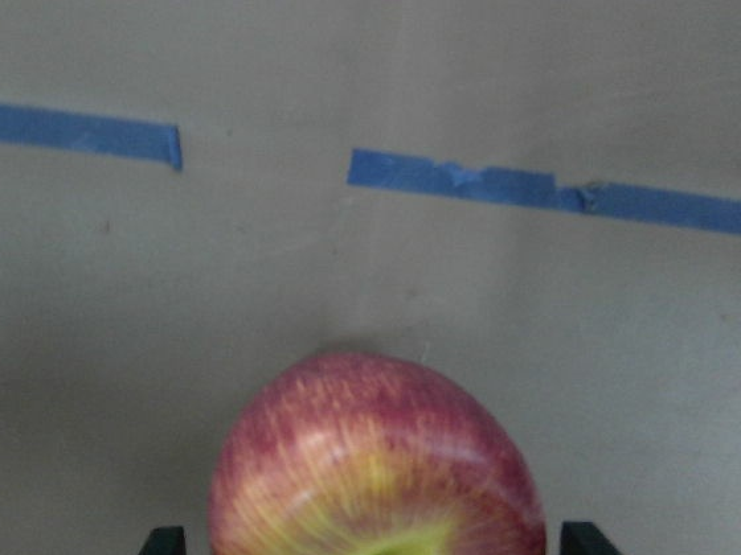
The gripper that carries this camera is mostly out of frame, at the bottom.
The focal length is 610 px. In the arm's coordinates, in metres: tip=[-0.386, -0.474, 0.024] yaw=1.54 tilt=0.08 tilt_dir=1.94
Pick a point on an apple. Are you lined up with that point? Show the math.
Apple: at (375, 506)
Going straight down, the gripper lands at: (368, 537)
Error right in the image ≈ -0.004 m
Error up in the image ≈ 0.023 m
Image right, in the arm's axes = (cos(yaw), sin(yaw)) = (cos(1.54), sin(1.54)) = (0.031, 1.000)
Image up, in the arm's axes = (-sin(yaw), cos(yaw)) = (-1.000, 0.031)
Move = error right × image right + error up × image up = -0.004 × (0.031, 1.000) + 0.023 × (-1.000, 0.031) = (-0.023, -0.003) m
Goal = tip + move = (-0.386, -0.474) + (-0.023, -0.003) = (-0.409, -0.477) m
Distance to move = √((-0.023)² + (-0.003)²) = 0.023 m
Lined up (within 0.02 m)? 0.023 ≥ 0.02, so no
